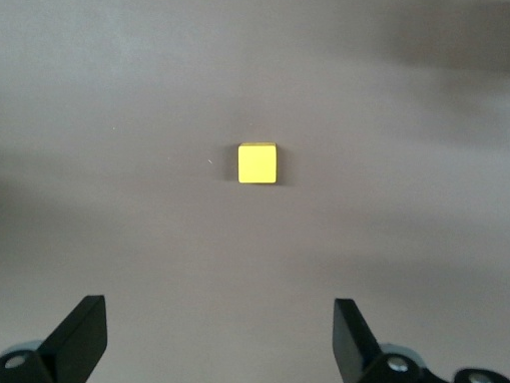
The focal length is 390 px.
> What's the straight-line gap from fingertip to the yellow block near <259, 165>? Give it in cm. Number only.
35.9
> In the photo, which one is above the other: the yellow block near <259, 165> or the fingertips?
the yellow block near <259, 165>
